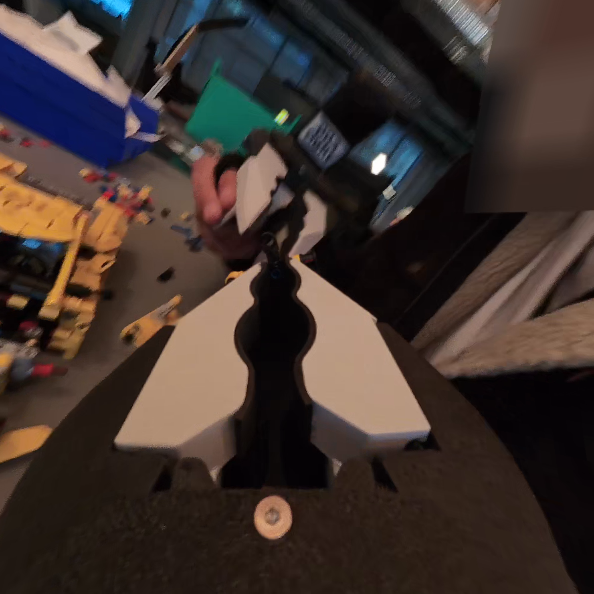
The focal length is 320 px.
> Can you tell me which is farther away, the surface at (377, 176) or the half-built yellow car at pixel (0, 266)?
The more distant is the surface at (377, 176).
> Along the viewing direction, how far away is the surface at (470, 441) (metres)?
Approximately 0.067 m.
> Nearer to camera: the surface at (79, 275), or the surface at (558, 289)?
The surface at (79, 275), I think.
